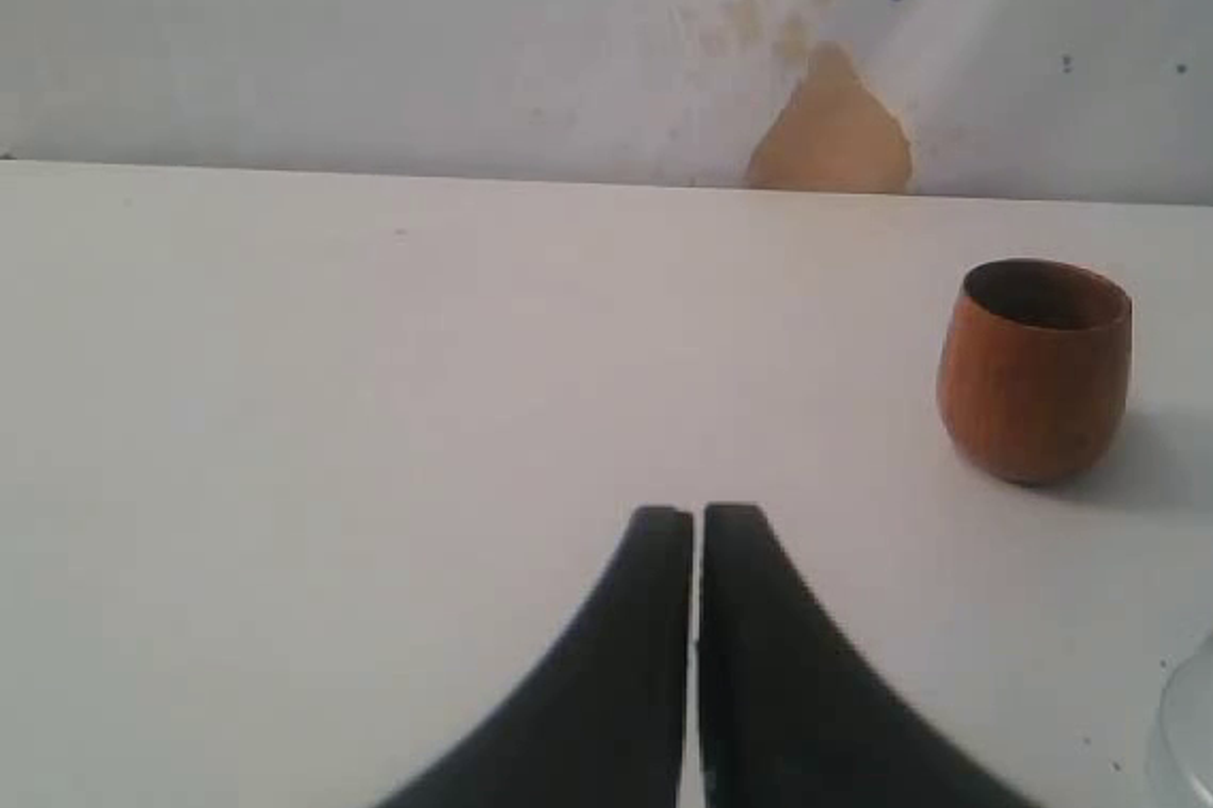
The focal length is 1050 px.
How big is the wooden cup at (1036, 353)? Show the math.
Real size: about 9.5 cm
Endpoints: (1016, 480), (1052, 263)
Size in pixels = sqrt((1052 - 1016)^2 + (480 - 263)^2) = 220 px
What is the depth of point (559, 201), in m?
0.72
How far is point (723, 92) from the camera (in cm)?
71.7
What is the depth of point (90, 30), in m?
0.73
